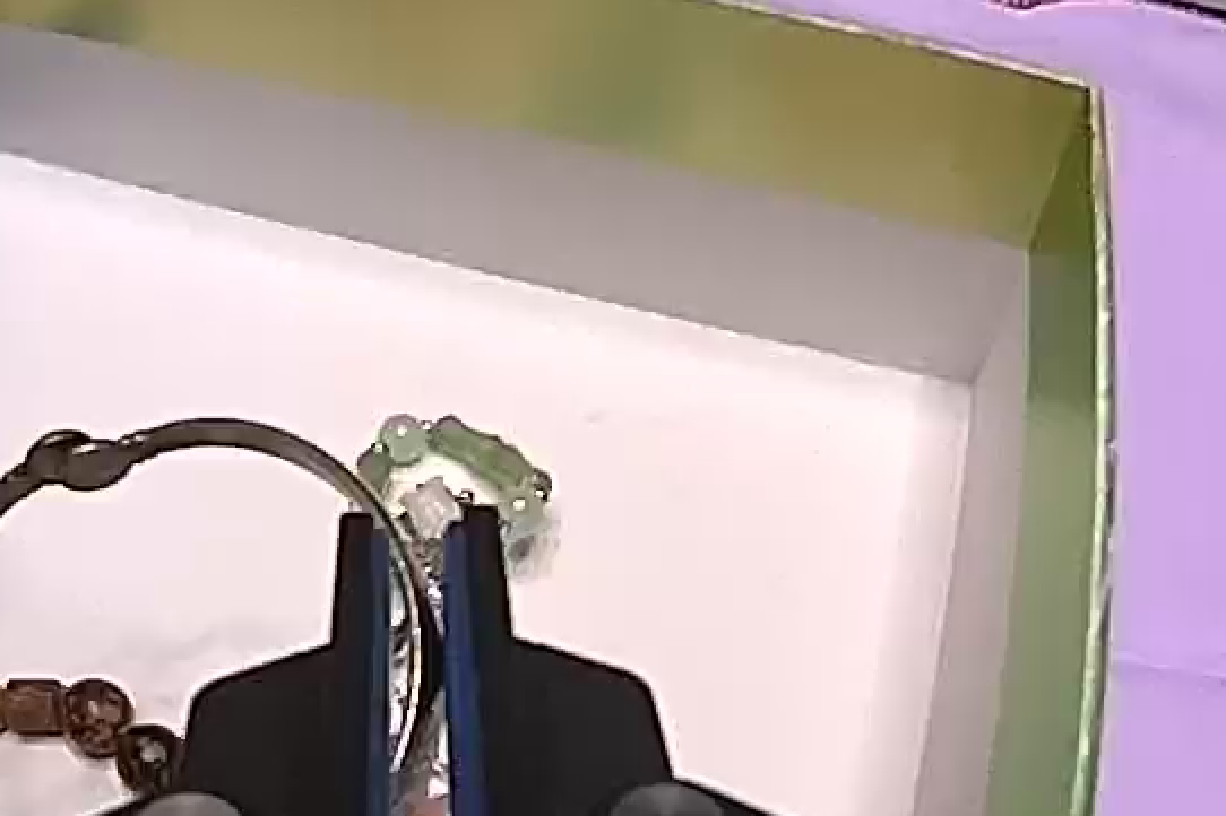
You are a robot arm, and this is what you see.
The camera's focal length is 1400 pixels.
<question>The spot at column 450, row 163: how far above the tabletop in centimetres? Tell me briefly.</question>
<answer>Its height is 2.8 cm.</answer>
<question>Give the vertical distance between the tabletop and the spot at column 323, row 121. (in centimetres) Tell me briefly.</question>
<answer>It's 3.2 cm up.</answer>
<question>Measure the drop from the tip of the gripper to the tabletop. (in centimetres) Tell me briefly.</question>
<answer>The tips are 8.2 cm up.</answer>
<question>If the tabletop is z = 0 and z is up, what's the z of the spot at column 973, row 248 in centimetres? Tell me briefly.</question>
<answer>Its height is 3.7 cm.</answer>
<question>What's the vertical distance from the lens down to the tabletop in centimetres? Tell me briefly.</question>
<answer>The camera is at 19.8 cm.</answer>
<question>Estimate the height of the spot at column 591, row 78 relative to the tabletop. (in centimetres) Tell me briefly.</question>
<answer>Its height is 5.4 cm.</answer>
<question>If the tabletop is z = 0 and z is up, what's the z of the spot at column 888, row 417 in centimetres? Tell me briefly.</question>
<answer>Its height is 0.0 cm.</answer>
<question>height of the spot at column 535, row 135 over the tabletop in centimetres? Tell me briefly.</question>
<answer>It's 3.9 cm up.</answer>
